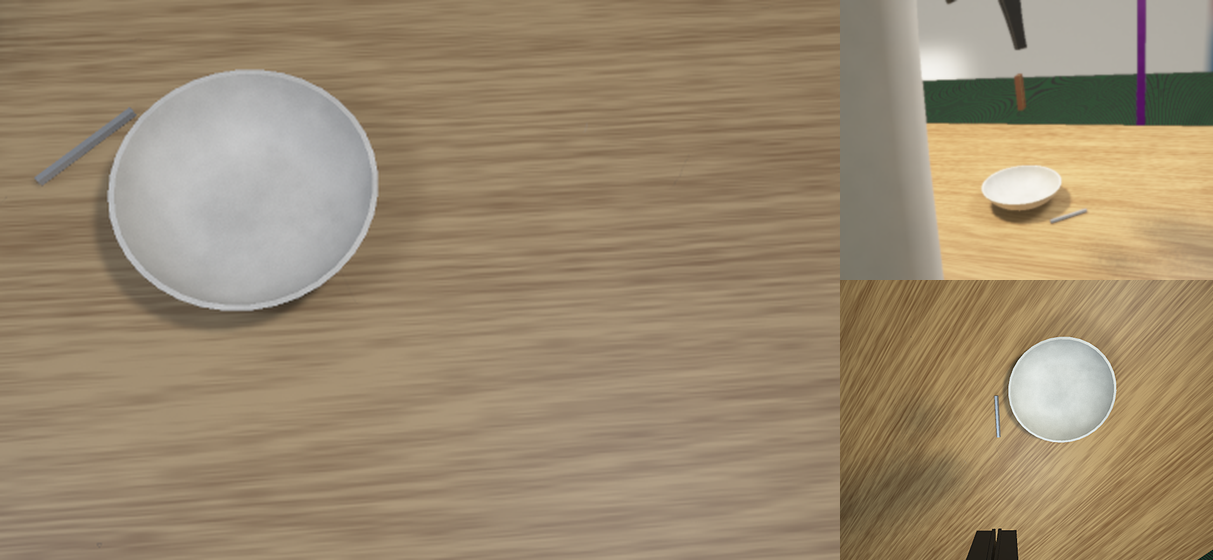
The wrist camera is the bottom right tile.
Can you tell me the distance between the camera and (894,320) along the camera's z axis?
34.1 cm

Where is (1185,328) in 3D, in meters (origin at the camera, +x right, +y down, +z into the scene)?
(0.208, -0.120, 0.311)

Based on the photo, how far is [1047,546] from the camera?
44.3 cm

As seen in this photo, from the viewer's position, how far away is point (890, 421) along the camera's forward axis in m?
0.391

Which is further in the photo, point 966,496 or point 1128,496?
point 966,496

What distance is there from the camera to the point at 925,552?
476 mm

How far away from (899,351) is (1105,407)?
1.018 feet

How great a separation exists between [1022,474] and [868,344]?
0.311 meters

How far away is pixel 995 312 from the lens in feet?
1.067

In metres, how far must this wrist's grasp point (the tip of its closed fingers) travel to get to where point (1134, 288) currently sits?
0.333

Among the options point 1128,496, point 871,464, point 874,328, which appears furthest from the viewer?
point 871,464

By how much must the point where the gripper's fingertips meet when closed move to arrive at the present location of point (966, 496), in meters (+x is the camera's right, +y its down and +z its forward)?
(-0.096, 0.086, 0.327)

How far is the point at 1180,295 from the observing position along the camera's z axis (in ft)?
0.983

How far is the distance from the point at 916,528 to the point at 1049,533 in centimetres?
25.3

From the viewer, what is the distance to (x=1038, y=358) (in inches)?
12.79

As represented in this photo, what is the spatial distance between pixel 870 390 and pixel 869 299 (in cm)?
13.1

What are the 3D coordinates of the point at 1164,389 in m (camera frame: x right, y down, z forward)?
(0.196, -0.043, 0.337)

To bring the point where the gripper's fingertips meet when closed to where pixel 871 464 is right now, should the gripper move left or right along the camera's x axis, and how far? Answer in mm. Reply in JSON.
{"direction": "left", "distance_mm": 263}

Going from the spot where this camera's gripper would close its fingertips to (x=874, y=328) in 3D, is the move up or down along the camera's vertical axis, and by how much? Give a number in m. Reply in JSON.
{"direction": "up", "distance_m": 0.184}

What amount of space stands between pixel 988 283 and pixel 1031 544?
17.21 inches

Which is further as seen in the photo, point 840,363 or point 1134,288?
point 840,363

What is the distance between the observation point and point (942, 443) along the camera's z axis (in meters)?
0.396

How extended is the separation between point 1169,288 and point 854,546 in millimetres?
703

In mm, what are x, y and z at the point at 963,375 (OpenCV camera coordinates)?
(-94, -66, 357)

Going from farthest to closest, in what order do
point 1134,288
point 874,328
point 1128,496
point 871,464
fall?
point 871,464 > point 1128,496 > point 874,328 > point 1134,288

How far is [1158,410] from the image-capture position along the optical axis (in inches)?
13.66
